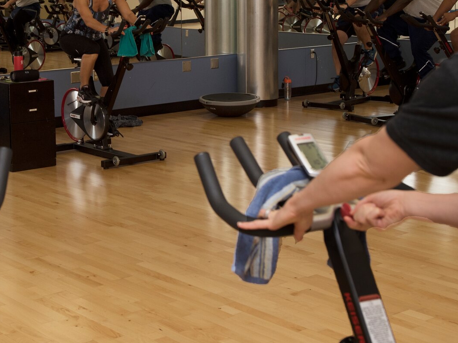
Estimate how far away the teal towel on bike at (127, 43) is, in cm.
754.3
